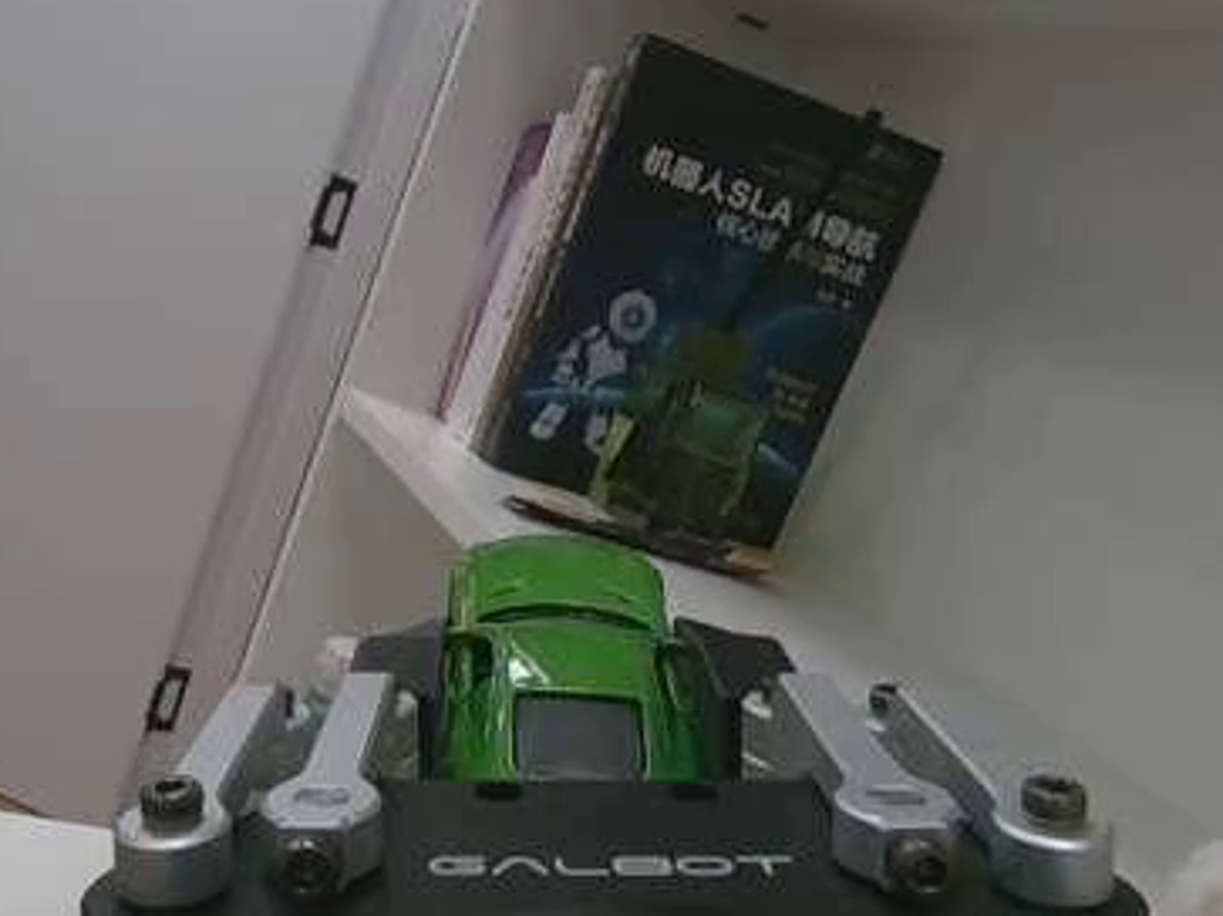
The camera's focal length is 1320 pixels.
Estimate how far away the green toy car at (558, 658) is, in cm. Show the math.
Actual span ~ 3.7 cm
Opposite edges: (443, 658), (692, 658)
Span in pixels = 692 - 443 = 249 px
Distance from the camera = focal length * actual span / span in pixels = 1320 * 3.7 / 249 = 19.6 cm
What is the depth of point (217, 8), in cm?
224.8
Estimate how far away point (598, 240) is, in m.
0.744
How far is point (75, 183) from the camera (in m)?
2.272
